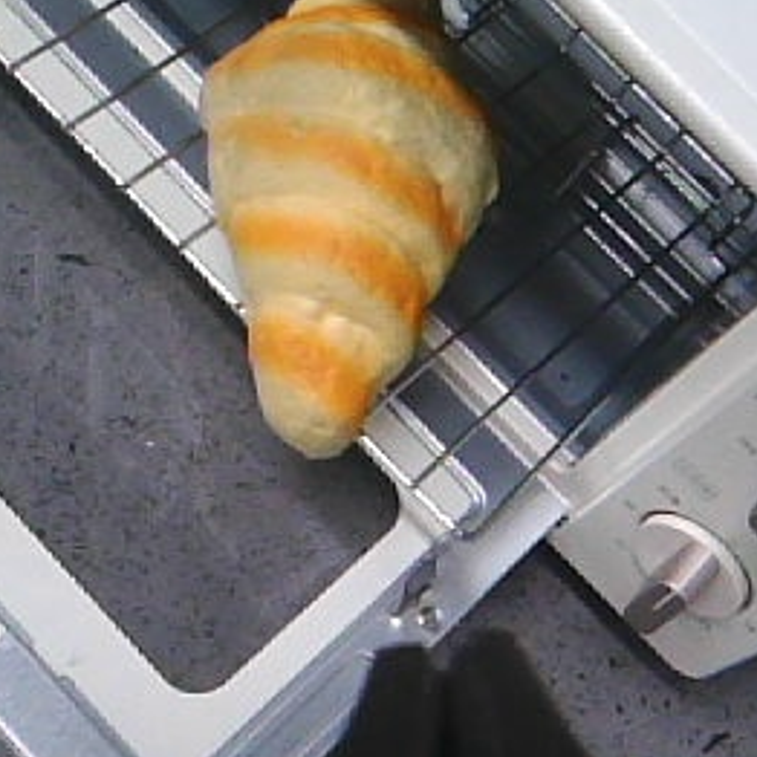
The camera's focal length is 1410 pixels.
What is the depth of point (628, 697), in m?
0.455
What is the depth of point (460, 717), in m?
0.097
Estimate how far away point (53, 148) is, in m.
0.466
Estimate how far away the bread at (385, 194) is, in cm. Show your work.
Physical span ≈ 7.5 cm
Edges: (226, 231), (496, 169)
Span in pixels = sqrt((496 - 226)^2 + (231 - 169)^2) = 277 px
Distance from the camera = focal length * physical span / span in pixels = 1410 * 7.5 / 277 = 38.2 cm
